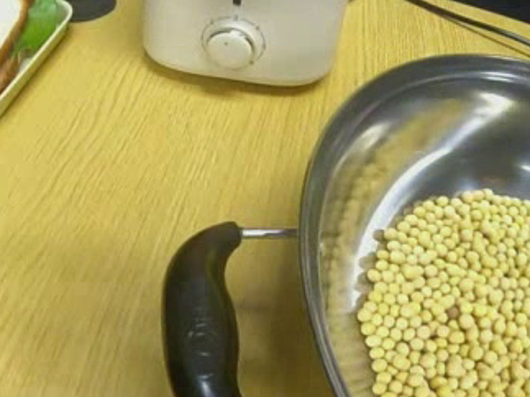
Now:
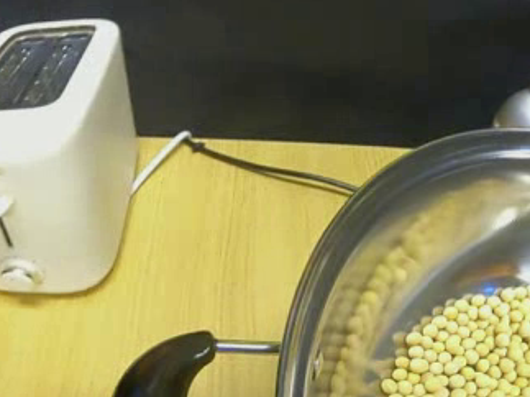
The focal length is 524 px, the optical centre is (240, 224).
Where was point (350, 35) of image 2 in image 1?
out of view
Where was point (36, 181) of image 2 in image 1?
out of view
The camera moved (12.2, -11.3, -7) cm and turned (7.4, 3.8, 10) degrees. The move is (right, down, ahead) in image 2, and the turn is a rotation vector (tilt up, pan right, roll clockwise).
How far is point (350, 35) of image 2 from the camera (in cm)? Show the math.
Match in image 1: out of view, so can't triangulate
Depth by eye ≈ 58.0 cm
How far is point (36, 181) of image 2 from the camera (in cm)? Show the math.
Match in image 1: out of view, so can't triangulate
Depth by eye ≈ 31.1 cm
